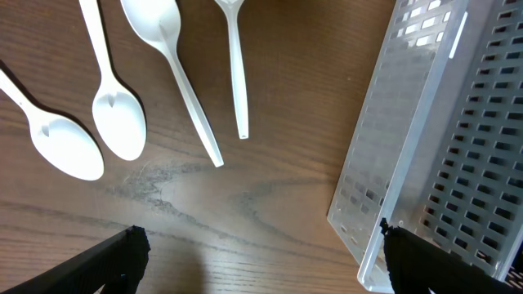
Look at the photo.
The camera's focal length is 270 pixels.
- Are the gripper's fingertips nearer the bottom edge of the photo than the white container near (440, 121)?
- yes
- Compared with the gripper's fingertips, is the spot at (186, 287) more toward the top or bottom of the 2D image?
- bottom
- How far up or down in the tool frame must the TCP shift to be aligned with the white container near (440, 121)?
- 2.5 centimetres down
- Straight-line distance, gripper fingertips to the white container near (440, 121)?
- 26.8 centimetres
